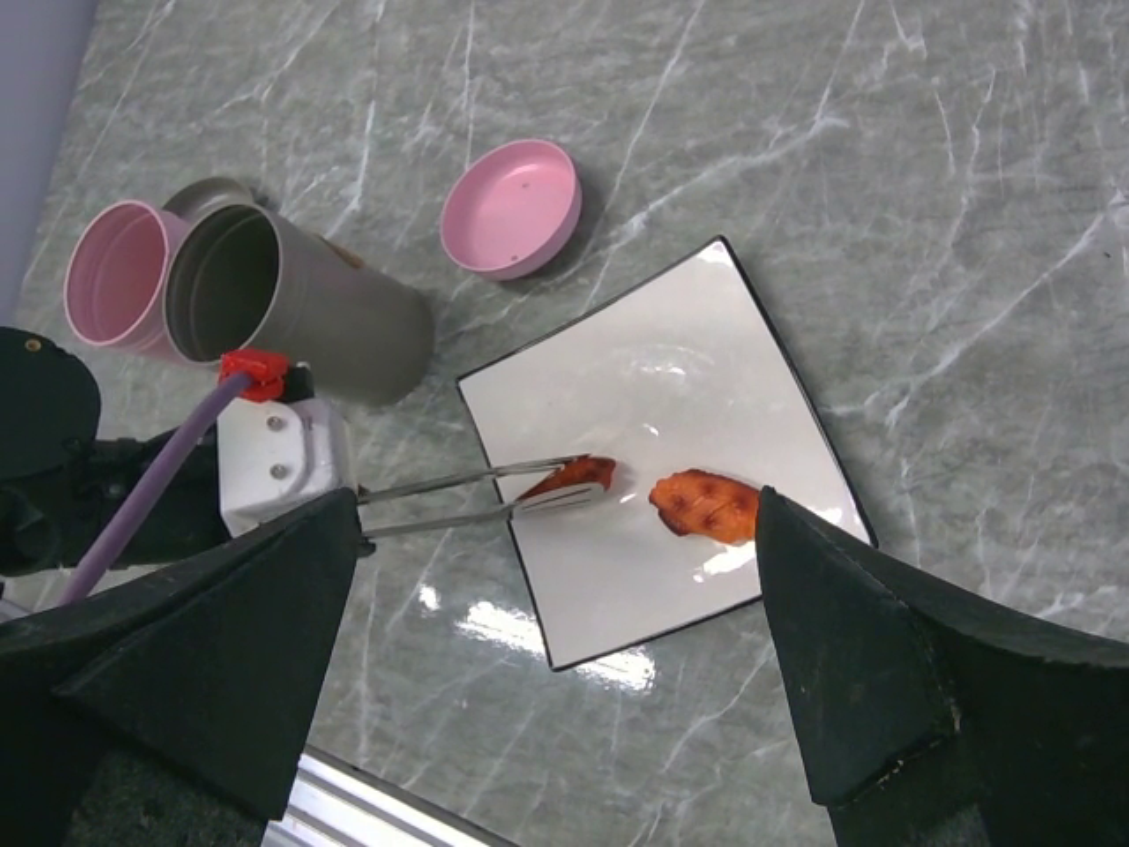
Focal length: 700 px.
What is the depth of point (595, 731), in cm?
45.1
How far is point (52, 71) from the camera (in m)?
0.81
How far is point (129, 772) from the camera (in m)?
0.07
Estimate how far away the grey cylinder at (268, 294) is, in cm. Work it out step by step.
Physical span: about 18.1 cm
Edge pixels: (169, 272), (432, 331)
Span in pixels = sqrt((432 - 169)^2 + (331 - 272)^2) = 270 px
Distance = focal length * physical span / span in pixels = 700 * 18.1 / 270 = 46.9 cm
